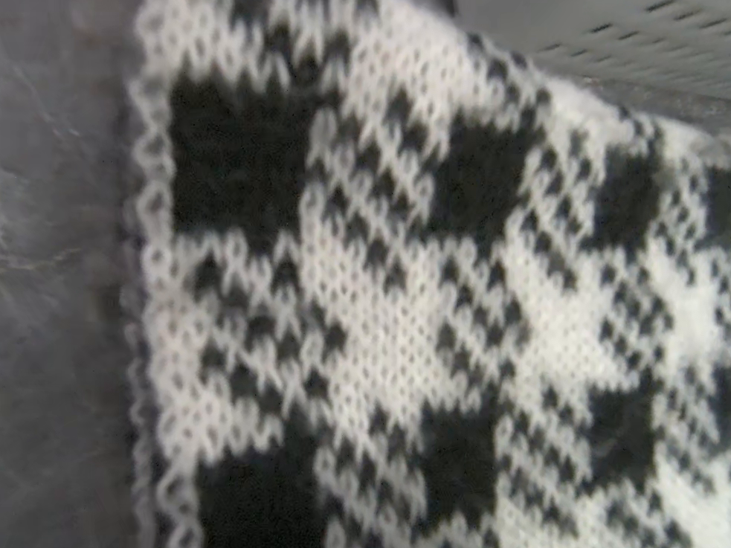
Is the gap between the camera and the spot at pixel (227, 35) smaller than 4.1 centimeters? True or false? False
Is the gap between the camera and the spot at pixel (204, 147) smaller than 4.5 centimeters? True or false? False
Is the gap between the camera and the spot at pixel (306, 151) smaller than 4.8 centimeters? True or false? False
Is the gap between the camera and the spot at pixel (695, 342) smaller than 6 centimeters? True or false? False
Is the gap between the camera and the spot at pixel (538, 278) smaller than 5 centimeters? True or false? False
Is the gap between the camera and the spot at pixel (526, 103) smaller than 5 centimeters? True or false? False
